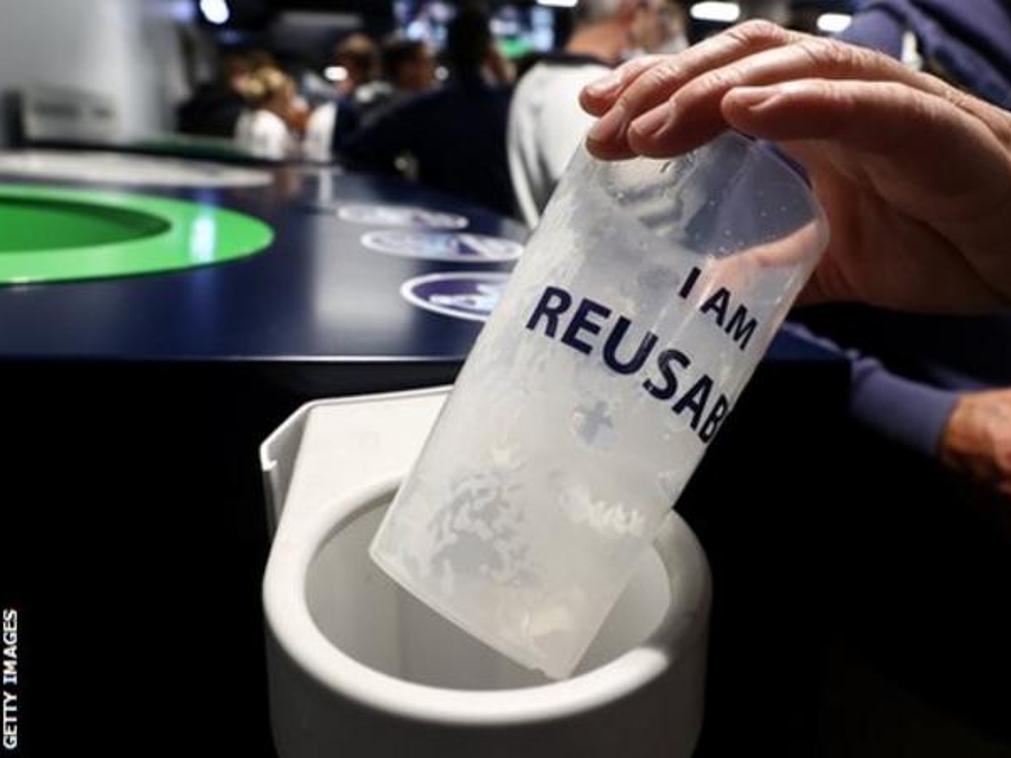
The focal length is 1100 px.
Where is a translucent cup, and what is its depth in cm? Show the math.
Location: (597, 391)
Edges: (455, 619), (754, 144)
Apparent size = √((754 - 455)² + (619 - 144)²) = 561 px
Physical size ≈ 13.4 cm
Distance = focal length · physical size / apparent size = 1100 · 13.4 / 561 = 26.3 cm
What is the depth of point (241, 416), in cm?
34.8
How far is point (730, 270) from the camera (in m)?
0.263
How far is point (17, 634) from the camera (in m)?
0.355
